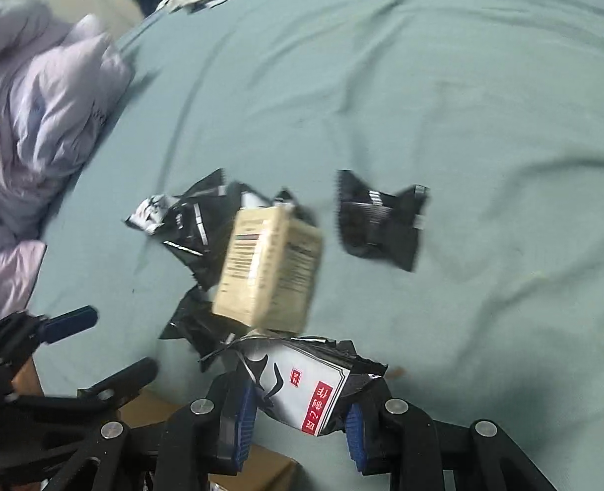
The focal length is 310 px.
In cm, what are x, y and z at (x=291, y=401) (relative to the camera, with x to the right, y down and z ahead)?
(-0.3, 5.0, 9.1)

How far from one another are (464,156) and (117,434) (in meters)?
0.212

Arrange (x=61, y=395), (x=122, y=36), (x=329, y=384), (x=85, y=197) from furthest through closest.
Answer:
(x=122, y=36)
(x=85, y=197)
(x=61, y=395)
(x=329, y=384)

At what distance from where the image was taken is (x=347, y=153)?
205 millimetres

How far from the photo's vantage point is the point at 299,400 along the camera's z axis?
0.295ft

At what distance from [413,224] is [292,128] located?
0.124 metres

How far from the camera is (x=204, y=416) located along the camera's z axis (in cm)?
7.2

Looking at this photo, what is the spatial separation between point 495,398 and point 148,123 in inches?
17.70

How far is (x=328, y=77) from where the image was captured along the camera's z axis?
0.239 meters

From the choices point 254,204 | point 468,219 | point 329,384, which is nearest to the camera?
point 329,384

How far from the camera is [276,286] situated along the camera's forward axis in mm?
172

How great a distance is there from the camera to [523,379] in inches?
4.66

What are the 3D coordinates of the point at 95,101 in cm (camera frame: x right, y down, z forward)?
(-35.6, -26.0, 40.9)

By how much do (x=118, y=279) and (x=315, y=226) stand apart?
0.213m

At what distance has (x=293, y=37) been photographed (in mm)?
284

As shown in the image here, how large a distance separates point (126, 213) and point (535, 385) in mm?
382

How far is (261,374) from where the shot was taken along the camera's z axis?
9.9cm

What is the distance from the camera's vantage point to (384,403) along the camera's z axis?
0.259 ft

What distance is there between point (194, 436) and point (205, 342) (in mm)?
136

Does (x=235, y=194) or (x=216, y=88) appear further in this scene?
(x=216, y=88)

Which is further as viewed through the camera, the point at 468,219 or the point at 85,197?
the point at 85,197

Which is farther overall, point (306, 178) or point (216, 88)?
point (216, 88)

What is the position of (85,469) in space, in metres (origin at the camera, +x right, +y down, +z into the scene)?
(-0.052, 0.052, 0.045)
